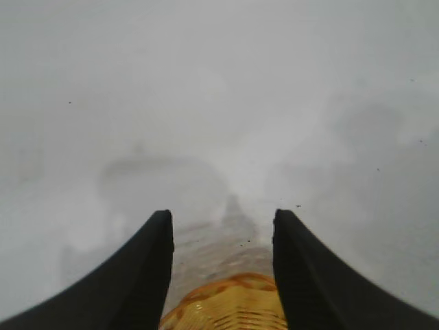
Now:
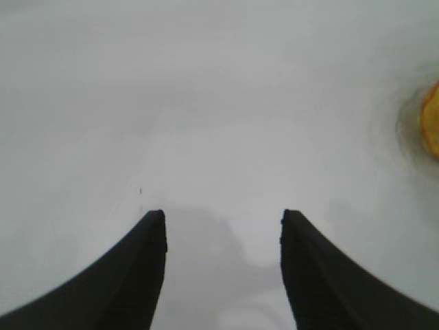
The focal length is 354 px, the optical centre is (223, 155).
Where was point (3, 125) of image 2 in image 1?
out of view
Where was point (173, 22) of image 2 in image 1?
out of view
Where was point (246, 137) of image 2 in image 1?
out of view
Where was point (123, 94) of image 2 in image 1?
out of view
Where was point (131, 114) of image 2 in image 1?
out of view
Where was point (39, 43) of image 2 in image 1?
out of view
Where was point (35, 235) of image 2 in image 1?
out of view
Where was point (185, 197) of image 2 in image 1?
out of view
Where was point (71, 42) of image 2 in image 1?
out of view
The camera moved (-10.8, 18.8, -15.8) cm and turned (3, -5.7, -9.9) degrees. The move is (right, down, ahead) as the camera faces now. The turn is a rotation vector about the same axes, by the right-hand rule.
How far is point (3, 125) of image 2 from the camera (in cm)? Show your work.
Match in image 1: out of view, so can't triangulate
Estimated depth ≈ 38.6 cm
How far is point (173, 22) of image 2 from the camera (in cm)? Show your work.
Match in image 1: out of view, so can't triangulate
Estimated depth ≈ 40.8 cm
